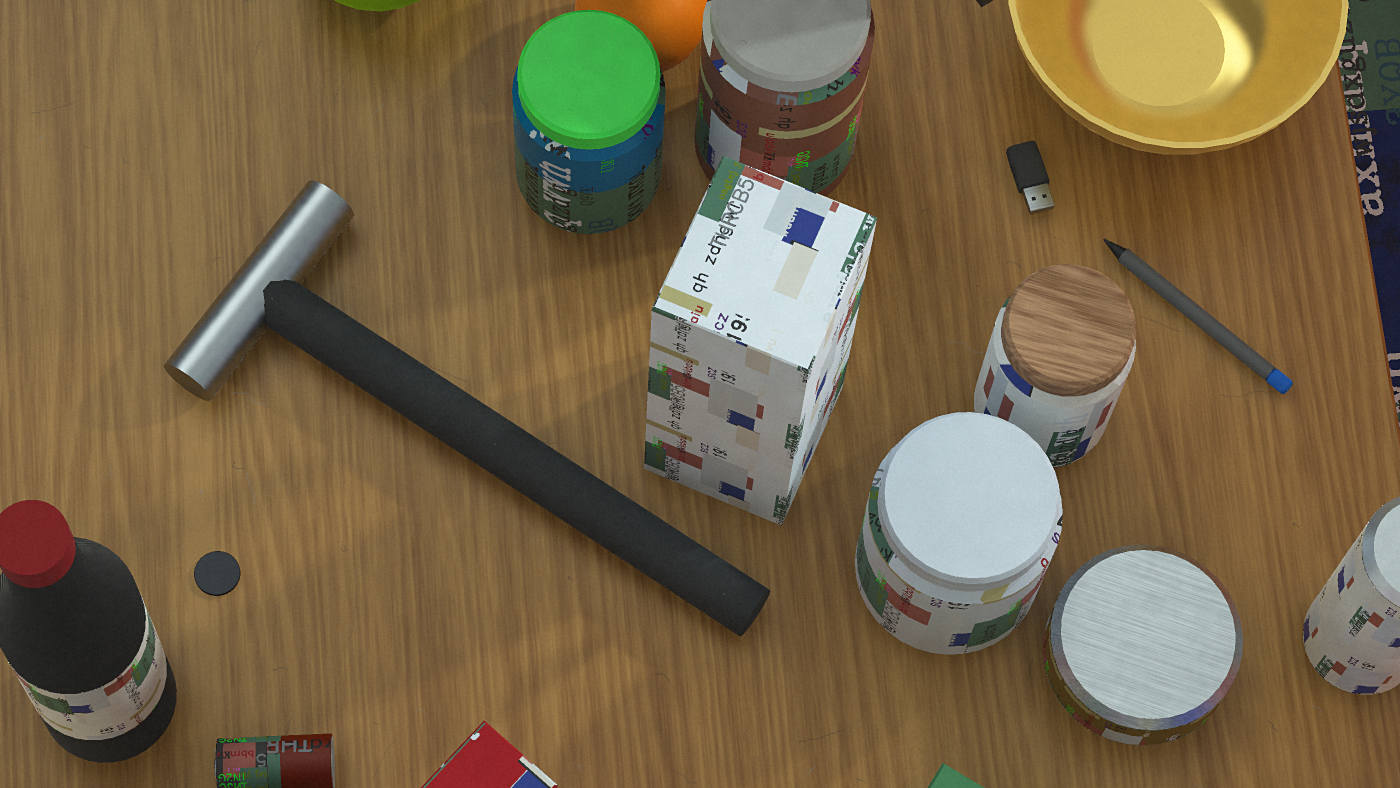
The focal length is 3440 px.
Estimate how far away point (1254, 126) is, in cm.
159.8
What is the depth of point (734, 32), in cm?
148.3
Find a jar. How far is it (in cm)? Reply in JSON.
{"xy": [588, 121], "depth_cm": 150.5}
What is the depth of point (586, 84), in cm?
151.1
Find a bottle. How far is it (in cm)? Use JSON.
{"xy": [80, 638], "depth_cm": 136.4}
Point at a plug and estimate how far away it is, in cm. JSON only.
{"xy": [1030, 176], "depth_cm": 161.0}
